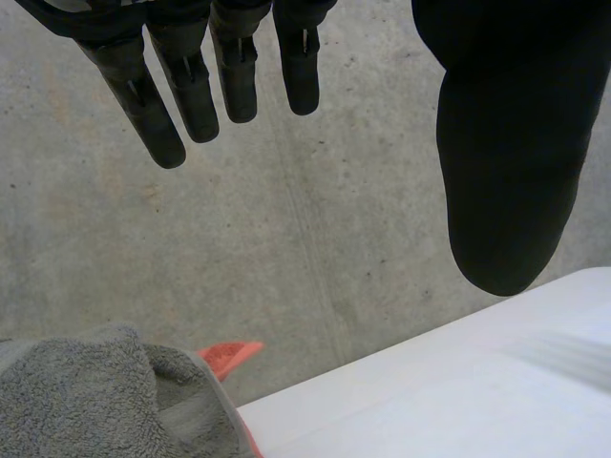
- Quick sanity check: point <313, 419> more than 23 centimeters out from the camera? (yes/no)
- yes
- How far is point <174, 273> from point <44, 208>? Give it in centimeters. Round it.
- 23 centimeters
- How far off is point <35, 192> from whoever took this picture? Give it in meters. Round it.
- 0.60 meters
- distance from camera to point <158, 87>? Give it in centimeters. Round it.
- 65 centimeters
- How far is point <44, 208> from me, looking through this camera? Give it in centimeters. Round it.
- 60 centimeters
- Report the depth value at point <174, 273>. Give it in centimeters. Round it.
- 65 centimeters
